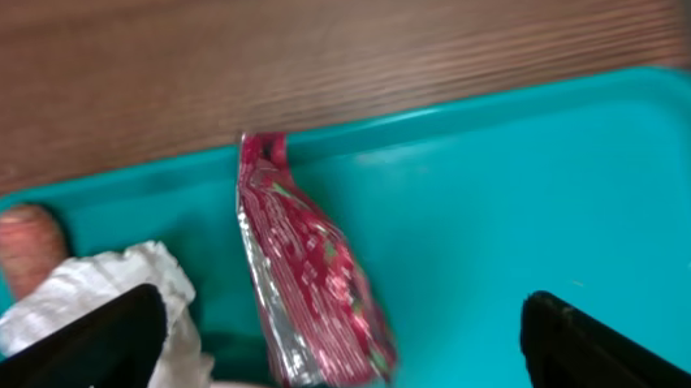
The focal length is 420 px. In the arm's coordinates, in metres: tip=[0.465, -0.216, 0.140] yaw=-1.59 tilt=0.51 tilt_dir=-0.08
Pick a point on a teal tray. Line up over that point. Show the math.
Teal tray: pixel (568, 188)
Going straight down, the gripper lands at: (334, 246)
Gap right in the image ~ 0.129 m
Gap up in the image ~ 0.026 m
Image right, in the arm's axes = (cos(yaw), sin(yaw)) = (cos(-1.59), sin(-1.59)) = (-0.019, -1.000)
Image up, in the arm's axes = (-sin(yaw), cos(yaw)) = (1.000, -0.019)
Move = gap right * image right + gap up * image up = 0.129 * (-0.019, -1.000) + 0.026 * (1.000, -0.019) = (0.024, -0.129) m
New position = tip + move = (0.465, -0.216) + (0.024, -0.129) = (0.489, -0.345) m
Length of the move = sqrt(0.024**2 + (-0.129)**2) = 0.131 m
Lined up before the move (within 0.02 m)? 0.131 >= 0.02, so no
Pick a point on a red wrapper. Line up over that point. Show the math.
Red wrapper: pixel (324, 327)
Going straight down, the gripper lands at: (334, 246)
Gap right in the image ~ -0.003 m
Gap up in the image ~ -0.037 m
Image right, in the arm's axes = (cos(yaw), sin(yaw)) = (cos(-1.59), sin(-1.59)) = (-0.019, -1.000)
Image up, in the arm's axes = (-sin(yaw), cos(yaw)) = (1.000, -0.019)
Move = gap right * image right + gap up * image up = -0.003 * (-0.019, -1.000) + (-0.037) * (1.000, -0.019) = (-0.037, 0.004) m
New position = tip + move = (0.465, -0.216) + (-0.037, 0.004) = (0.428, -0.212) m
Length of the move = sqrt((-0.037)**2 + 0.004**2) = 0.037 m
Lined up before the move (within 0.02 m)? 0.037 >= 0.02, so no
